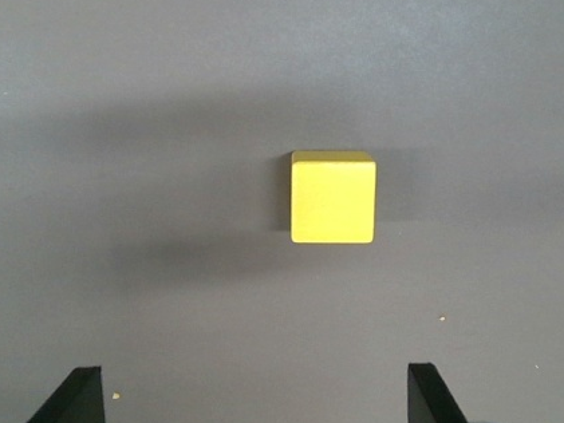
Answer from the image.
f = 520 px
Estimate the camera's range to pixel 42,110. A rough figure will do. 0.34 metres
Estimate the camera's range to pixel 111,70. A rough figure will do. 0.34 metres
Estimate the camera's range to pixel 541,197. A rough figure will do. 0.35 metres
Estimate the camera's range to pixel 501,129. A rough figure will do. 0.34 metres
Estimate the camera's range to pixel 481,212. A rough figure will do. 0.35 metres
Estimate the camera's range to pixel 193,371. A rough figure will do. 0.39 metres
